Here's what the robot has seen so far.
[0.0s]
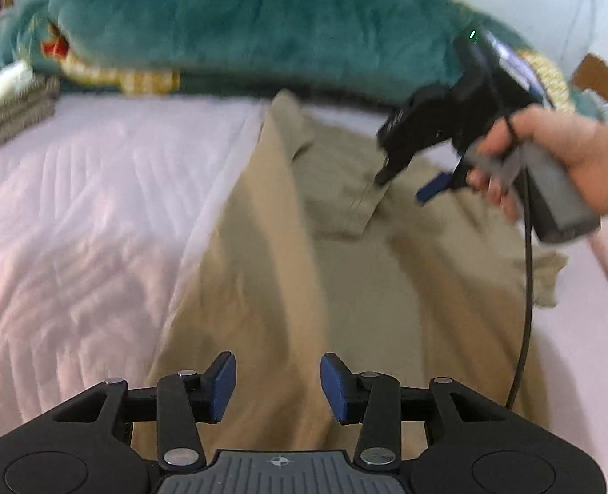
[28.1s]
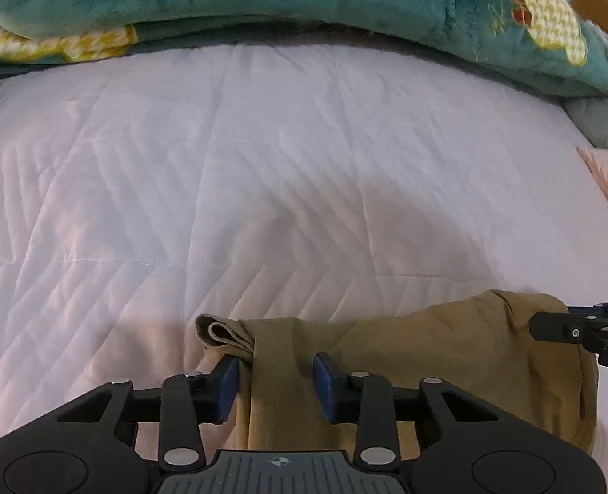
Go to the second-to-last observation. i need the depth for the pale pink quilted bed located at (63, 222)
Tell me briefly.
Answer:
Looks like 250 mm.
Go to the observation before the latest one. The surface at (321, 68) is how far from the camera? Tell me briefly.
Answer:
The depth is 433 mm.
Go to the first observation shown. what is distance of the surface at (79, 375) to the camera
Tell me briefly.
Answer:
172 mm.
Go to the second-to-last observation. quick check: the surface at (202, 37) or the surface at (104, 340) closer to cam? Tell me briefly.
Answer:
That's the surface at (104, 340).
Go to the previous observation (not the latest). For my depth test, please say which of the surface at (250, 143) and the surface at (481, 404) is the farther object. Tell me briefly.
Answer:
The surface at (250, 143) is the farther one.
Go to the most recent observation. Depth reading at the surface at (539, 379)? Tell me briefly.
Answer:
That's 165 mm.
